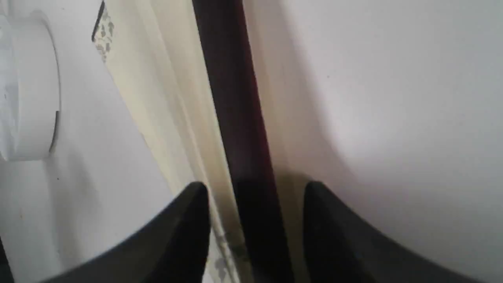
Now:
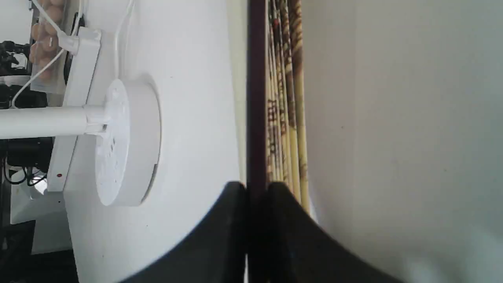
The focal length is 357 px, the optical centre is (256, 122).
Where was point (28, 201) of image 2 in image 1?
out of view
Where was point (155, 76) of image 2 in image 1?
[48, 11]
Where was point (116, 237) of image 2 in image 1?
[29, 195]
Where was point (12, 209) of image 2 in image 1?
out of view
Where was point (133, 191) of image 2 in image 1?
[35, 142]
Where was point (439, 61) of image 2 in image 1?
out of view
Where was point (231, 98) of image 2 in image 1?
[125, 27]
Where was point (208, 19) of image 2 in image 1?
out of view
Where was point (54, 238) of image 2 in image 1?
out of view
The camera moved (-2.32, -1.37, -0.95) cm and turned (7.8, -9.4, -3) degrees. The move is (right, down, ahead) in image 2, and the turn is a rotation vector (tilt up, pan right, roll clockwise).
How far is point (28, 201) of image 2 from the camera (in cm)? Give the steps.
In image 1: out of view, so can't triangulate
Depth by eye ≈ 131.1 cm
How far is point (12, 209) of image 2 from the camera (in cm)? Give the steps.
In image 1: out of view, so can't triangulate
Depth by eye ≈ 129.0 cm
